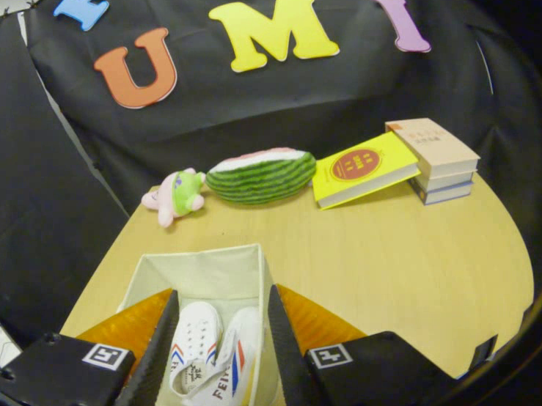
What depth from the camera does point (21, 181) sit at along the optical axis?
0.473 m

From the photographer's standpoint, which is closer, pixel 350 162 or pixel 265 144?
pixel 350 162

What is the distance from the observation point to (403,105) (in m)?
0.680

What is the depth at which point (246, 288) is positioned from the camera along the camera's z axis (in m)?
0.352

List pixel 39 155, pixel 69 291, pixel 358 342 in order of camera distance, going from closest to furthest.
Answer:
1. pixel 358 342
2. pixel 39 155
3. pixel 69 291

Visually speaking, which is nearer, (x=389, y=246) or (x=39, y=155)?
(x=389, y=246)

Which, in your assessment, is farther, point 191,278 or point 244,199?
point 244,199

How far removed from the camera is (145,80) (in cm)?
60.4

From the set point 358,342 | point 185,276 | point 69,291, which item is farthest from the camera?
point 69,291

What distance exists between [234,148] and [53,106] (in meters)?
0.800

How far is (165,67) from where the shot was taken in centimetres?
58.4

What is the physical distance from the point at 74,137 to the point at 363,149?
3.564ft

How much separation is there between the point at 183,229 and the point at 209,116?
0.422 meters

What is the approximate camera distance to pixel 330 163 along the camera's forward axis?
2.115 feet

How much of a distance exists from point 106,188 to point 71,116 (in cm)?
41.8

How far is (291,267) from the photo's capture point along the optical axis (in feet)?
1.501

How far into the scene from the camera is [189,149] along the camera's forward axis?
78.0 centimetres

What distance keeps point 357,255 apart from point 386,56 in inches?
28.04

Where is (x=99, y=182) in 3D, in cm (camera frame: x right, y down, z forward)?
(-74.3, -10.4, 83.4)

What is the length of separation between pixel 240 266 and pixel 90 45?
971 mm

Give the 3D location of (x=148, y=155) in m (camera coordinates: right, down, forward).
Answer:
(-0.452, -0.205, 0.784)

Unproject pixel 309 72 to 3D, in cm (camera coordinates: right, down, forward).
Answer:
(14.4, -45.8, 62.2)

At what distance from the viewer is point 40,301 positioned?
50.0 cm
